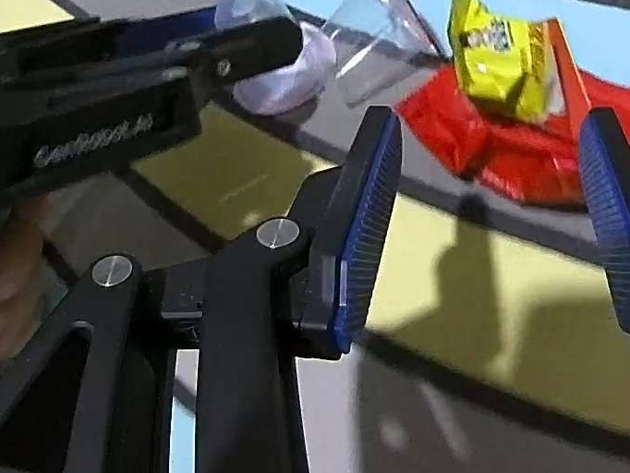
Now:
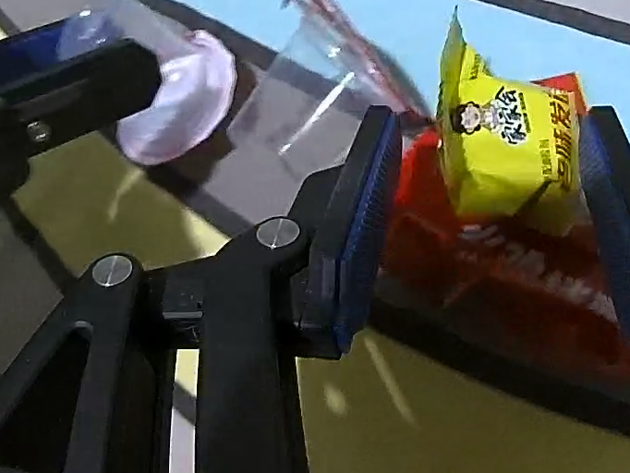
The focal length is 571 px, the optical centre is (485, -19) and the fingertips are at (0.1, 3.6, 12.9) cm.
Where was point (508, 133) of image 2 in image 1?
[499, 46]
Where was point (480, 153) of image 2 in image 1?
[480, 59]
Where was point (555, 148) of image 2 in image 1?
[530, 52]
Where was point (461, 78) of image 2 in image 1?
[467, 14]
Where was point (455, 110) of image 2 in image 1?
[463, 35]
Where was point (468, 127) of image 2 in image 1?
[472, 44]
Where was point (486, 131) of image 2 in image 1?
[484, 46]
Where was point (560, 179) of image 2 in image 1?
[534, 73]
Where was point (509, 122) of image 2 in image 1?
[499, 39]
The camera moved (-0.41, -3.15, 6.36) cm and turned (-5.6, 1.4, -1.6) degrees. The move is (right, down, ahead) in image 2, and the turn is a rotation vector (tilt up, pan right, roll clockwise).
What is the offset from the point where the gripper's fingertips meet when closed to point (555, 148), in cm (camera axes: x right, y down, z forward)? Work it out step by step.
In image 1: (530, 52)
Lens distortion: small
Without the rotation = (530, 52) rotated by (5.6, -1.4, 1.6) degrees = (514, -3)
Parallax in y = -3 - 148 = -151 px
Pixels from centre = -3 - (-19) = 16 px
Depth = (focal length * move down - pixels from centre * move ahead) / parallax = (571 * (-3.15) - 16 * 6.36) / (-151) = (-1798.65 - 101.76) / (-151) = -1900.41 / (-151) = 12.6 cm
Right of the camera = (x - centre x) * depth / focal length = (555 - 485) * 12.6 / 571 = 1.5 cm
Down from the camera = (y - centre y) * depth / focal length = (148 - (-19)) * 12.6 / 571 = 3.7 cm
Offset = (right, down, depth) - fingertips = (1.5, 3.7, 12.6) - (0.1, 3.6, 12.9) = (1.4, 0.1, -0.3) cm
Would the fingertips close on that exact spot? yes
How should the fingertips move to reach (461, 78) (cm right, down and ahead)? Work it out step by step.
In image 1: (467, 14)
Lens distortion: small
Without the rotation = (467, 14) rotated by (5.6, -1.4, 1.6) degrees = (453, -43)
Parallax in y = -43 - 78 = -121 px
Pixels from centre = -43 - (-19) = -24 px
Depth = (focal length * move down - pixels from centre * move ahead) / parallax = (571 * (-3.15) - (-24) * 6.36) / (-121) = (-1798.65 - (-152.64)) / (-121) = -1646.01 / (-121) = 13.6 cm
Right of the camera = (x - centre x) * depth / focal length = (461 - 485) * 13.6 / 571 = -0.6 cm
Down from the camera = (y - centre y) * depth / focal length = (78 - (-19)) * 13.6 / 571 = 2.3 cm
Offset = (right, down, depth) - fingertips = (-0.6, 2.3, 13.6) - (0.1, 3.6, 12.9) = (-0.7, -1.3, 0.7) cm
Would the fingertips close on that exact spot? maybe
